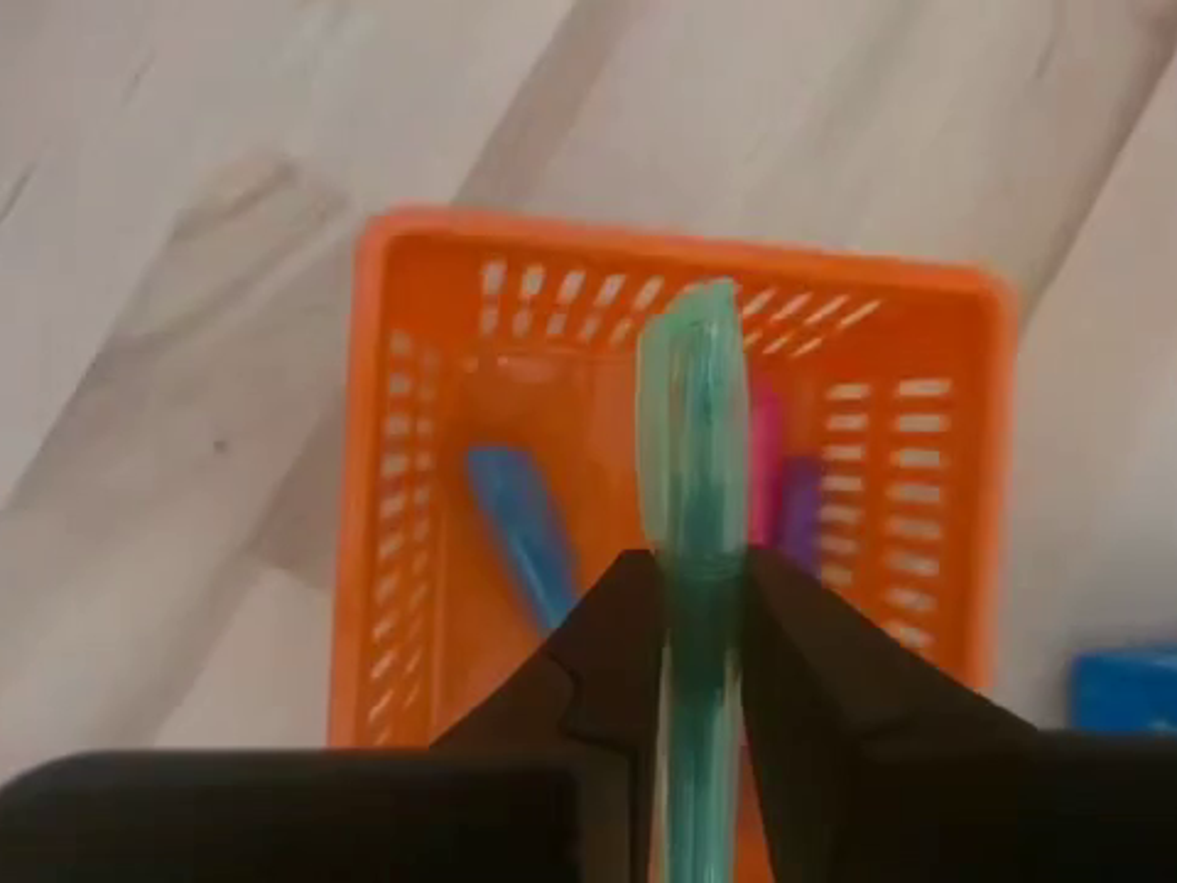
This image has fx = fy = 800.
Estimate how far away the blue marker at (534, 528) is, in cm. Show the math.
Actual span ≈ 1.5 cm
Edges: (498, 546), (558, 518)
Apparent span = sqrt((558 - 498)^2 + (546 - 518)^2) = 66 px
Distance = focal length * actual span / apparent span = 800 * 1.5 / 66 = 18.2 cm
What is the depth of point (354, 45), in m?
0.172
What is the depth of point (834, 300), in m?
0.147
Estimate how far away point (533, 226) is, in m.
0.126
